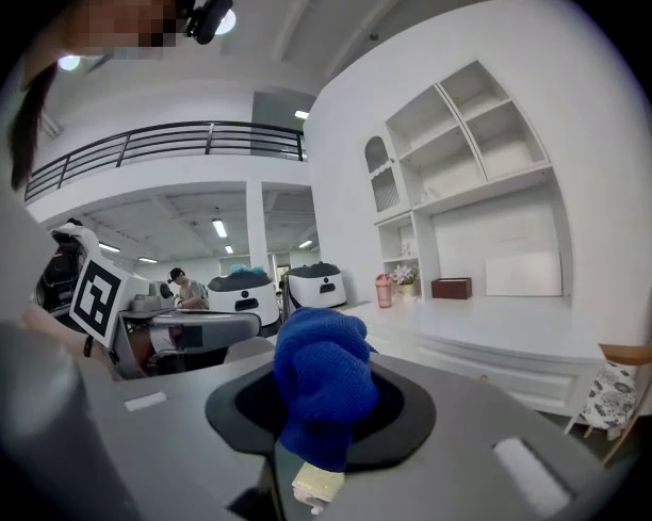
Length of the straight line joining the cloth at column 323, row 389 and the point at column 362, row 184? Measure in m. 1.647 m
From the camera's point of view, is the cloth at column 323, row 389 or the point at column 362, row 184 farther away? the point at column 362, row 184
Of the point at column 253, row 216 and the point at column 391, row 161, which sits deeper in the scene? the point at column 253, row 216
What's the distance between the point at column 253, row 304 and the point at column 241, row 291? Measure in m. 0.126 m
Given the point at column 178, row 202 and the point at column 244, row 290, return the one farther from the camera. the point at column 178, row 202
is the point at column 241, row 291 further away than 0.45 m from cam yes
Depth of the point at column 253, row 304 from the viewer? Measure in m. 1.079 m
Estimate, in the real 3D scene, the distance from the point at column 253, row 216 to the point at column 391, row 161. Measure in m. 1.760 m
